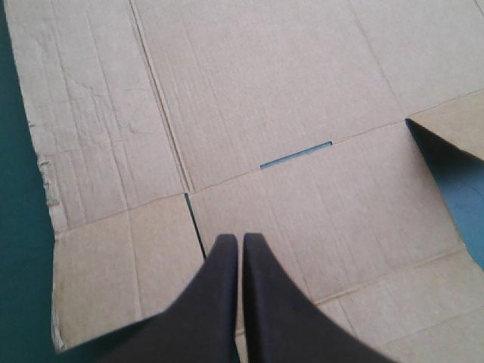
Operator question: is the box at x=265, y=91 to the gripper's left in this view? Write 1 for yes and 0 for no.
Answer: 0
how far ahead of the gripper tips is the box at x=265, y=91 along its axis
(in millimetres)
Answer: 179 mm
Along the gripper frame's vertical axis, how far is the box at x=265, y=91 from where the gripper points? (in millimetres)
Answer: up: 23 mm
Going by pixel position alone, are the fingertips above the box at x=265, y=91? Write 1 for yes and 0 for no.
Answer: 0
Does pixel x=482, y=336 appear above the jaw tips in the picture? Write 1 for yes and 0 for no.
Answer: 0
